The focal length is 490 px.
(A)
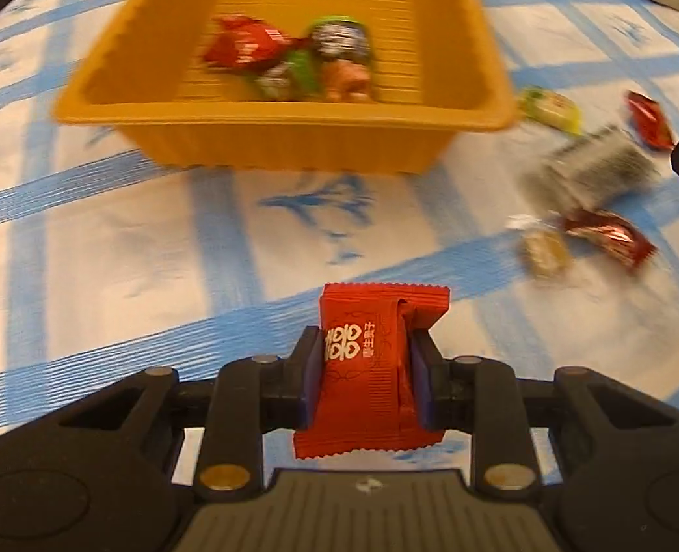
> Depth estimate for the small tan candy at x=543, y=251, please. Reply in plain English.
Approximately 21.9 cm.
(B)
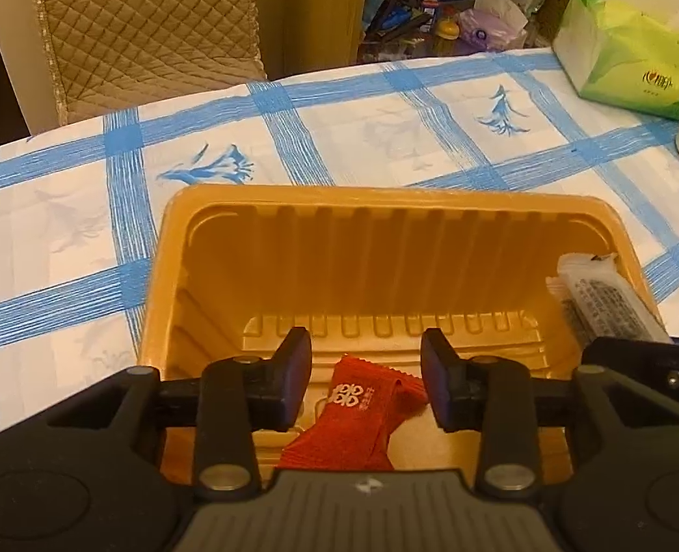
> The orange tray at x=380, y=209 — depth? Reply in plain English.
The camera is 20.3 cm from the orange tray at x=380, y=209.
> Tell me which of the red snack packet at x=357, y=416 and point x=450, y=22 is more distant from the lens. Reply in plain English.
It would be point x=450, y=22.
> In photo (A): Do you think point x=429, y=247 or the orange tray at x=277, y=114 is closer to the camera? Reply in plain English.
The orange tray at x=277, y=114.
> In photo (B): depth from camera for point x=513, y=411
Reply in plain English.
Close to 7.9 cm.
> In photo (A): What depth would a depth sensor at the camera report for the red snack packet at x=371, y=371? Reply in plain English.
Somewhere near 13.8 cm.
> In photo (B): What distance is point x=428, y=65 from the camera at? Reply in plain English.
I'd say 38.2 cm.
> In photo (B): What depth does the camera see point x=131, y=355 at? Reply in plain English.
Around 22.4 cm.
